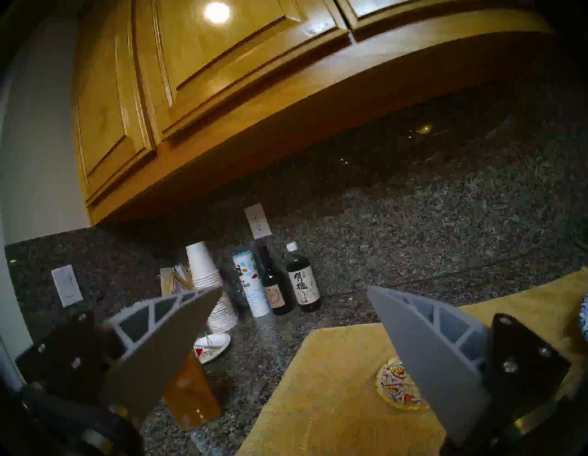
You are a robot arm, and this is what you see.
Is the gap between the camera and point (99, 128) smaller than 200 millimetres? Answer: No
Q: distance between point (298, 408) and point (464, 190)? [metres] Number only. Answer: 0.598
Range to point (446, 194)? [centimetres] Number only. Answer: 53.3
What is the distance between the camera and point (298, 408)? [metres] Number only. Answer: 0.303
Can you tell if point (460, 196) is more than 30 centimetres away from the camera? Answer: Yes
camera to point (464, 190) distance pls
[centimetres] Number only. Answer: 51.5
